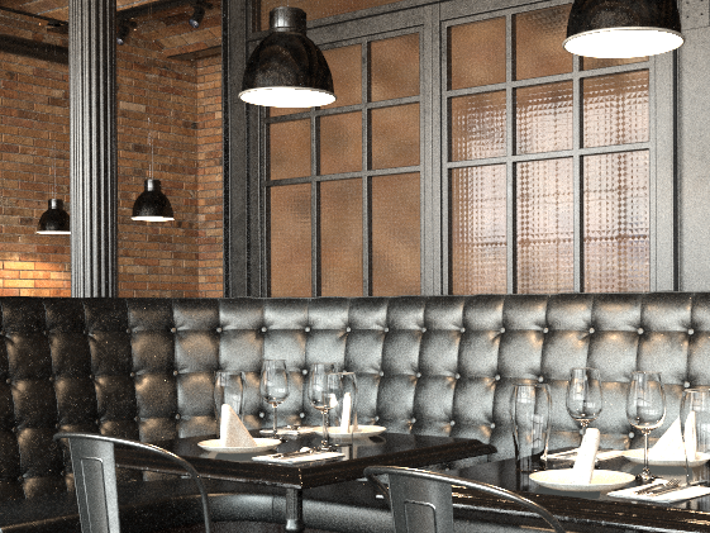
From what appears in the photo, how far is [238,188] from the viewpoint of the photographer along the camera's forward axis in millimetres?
5599

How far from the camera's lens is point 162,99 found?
10.5m

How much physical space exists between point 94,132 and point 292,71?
196cm

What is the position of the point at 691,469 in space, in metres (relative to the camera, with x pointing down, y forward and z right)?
(0.45, 2.41, 0.74)

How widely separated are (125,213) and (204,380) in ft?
19.1

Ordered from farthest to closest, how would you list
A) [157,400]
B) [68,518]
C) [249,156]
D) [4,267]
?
[4,267] → [249,156] → [157,400] → [68,518]

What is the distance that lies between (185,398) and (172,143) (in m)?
6.35

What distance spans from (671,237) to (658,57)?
0.67 meters

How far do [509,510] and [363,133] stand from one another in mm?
2974

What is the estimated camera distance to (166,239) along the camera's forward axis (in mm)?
10435

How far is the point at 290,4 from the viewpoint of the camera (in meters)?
5.41

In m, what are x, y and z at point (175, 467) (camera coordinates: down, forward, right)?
(0.54, 3.01, -0.48)

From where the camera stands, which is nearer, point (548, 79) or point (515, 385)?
point (515, 385)

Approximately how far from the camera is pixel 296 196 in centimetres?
535

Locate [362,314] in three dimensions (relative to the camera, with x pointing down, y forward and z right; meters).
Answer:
(0.19, 4.46, 0.03)

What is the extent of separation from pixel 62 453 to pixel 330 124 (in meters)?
1.96

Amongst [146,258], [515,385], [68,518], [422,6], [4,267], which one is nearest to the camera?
[515,385]

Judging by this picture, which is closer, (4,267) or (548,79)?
(548,79)

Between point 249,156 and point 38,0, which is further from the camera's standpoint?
point 38,0

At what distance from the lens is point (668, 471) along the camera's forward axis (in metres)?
2.62

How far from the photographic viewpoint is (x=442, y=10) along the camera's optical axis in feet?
15.7

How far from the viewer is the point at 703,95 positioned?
159 inches

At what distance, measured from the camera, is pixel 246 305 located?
462 cm
